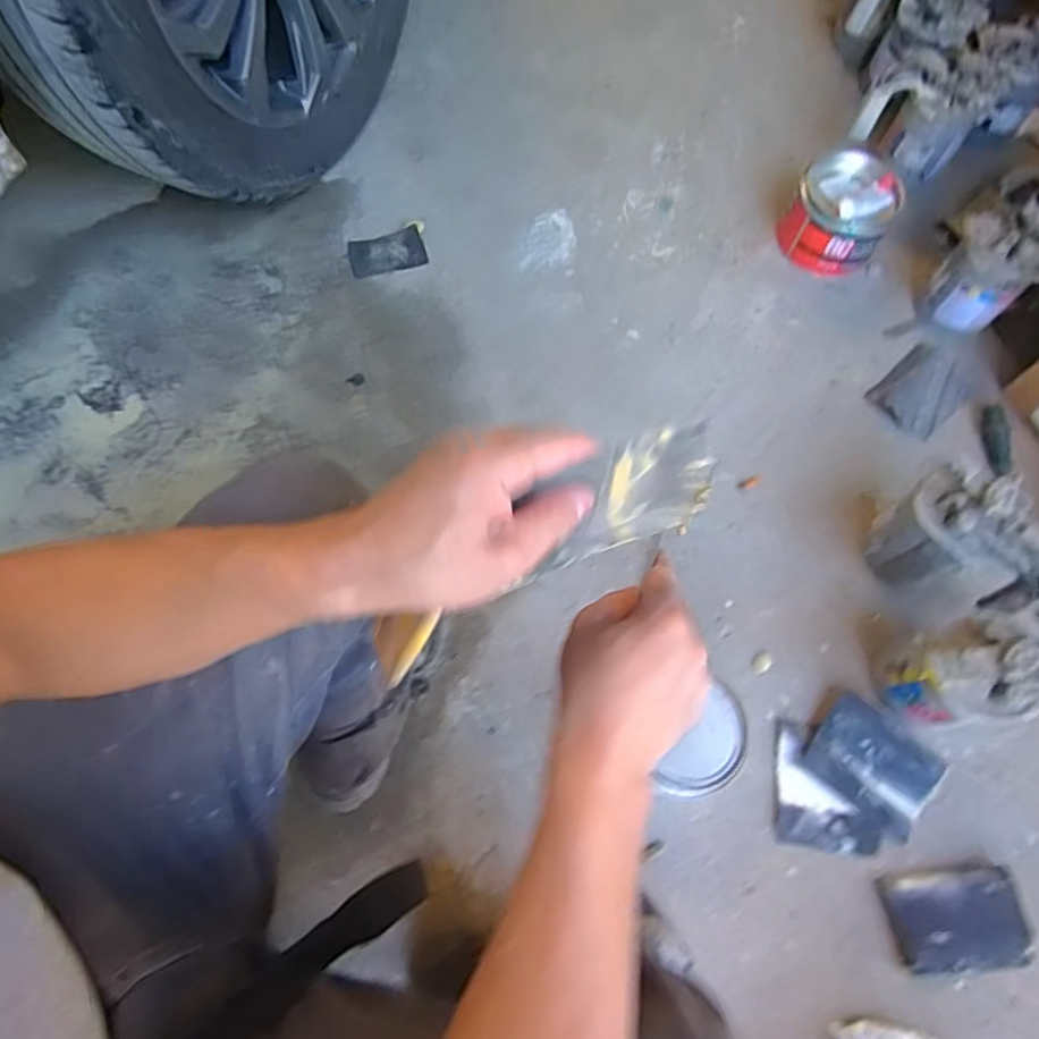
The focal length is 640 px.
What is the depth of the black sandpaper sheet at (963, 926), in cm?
67.9
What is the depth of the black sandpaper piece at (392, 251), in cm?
102.5
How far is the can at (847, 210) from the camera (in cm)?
97.1
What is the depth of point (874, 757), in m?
0.74
